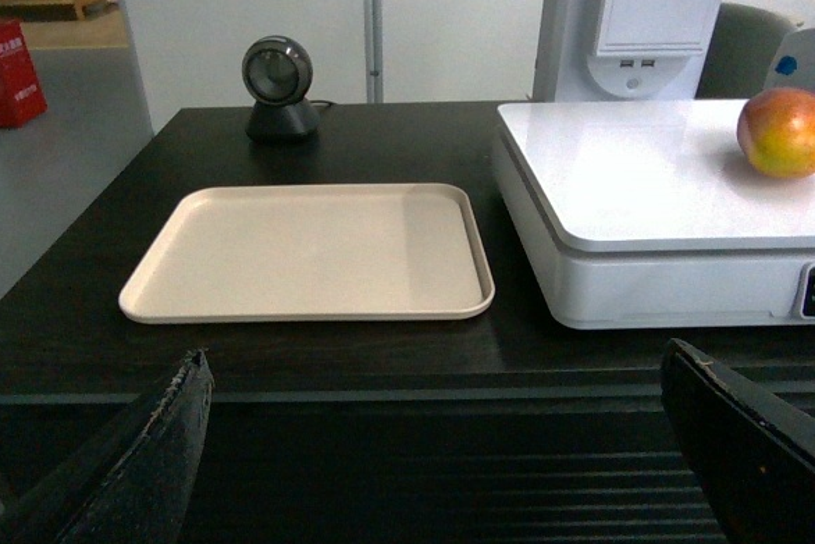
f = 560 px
> Determine the left-right offset of the beige tray seen at 308,252 from the fingertips.
A. 0.076m to the right
B. 0.076m to the left
B
> Determine the left-right offset of the checkout seen at 344,368 from the fingertips.
A. 0.035m to the right
B. 0.035m to the left
B
> How far does the TCP still need to travel forward to reach the level of the beige tray seen at 308,252?
A. 0.361m
B. 0.184m
C. 0.706m
A
> What's the gripper-frame vertical offset between the gripper's line and the checkout seen at 344,368?
A. 0.210m down
B. 0.210m up
A
